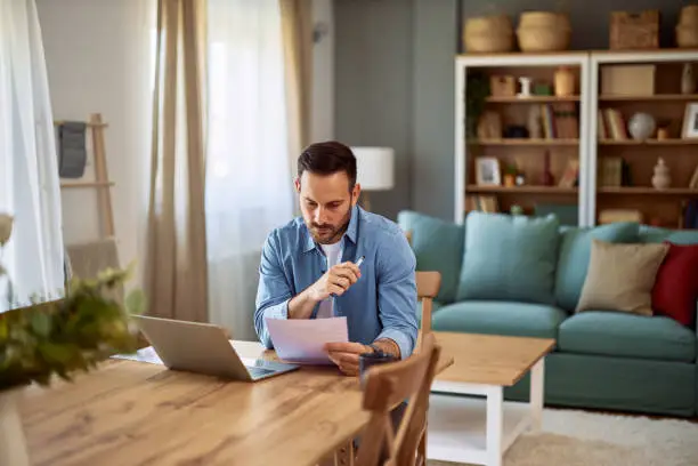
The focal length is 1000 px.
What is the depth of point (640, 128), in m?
7.133
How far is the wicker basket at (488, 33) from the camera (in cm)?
723.0
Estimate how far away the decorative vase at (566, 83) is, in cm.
718.0
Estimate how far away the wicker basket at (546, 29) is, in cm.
710.5
